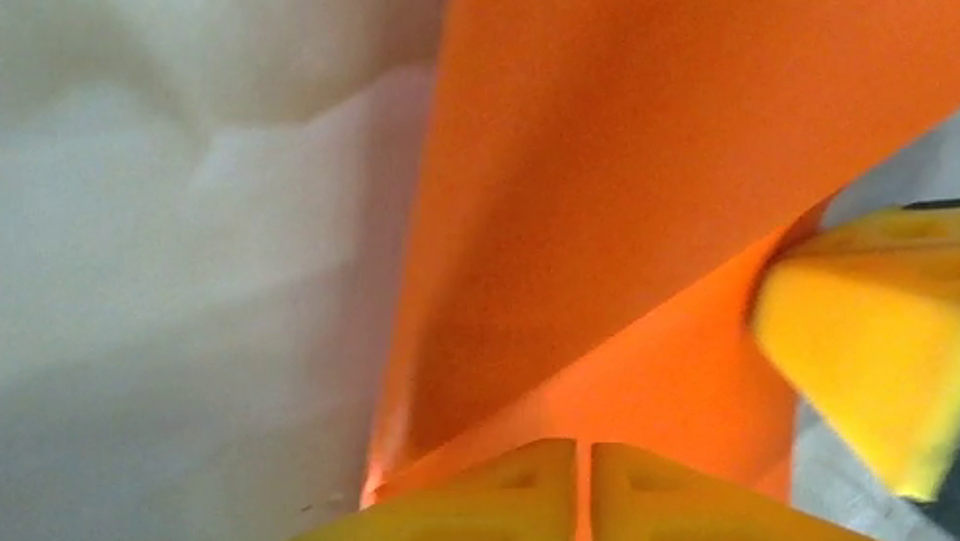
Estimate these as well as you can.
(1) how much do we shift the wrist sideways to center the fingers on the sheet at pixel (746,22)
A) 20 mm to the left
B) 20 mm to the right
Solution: B
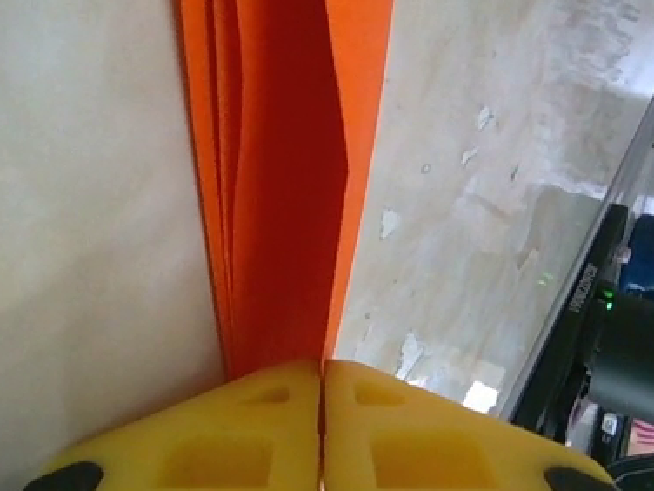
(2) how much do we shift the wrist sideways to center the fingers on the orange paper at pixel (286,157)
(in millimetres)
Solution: 4 mm to the left
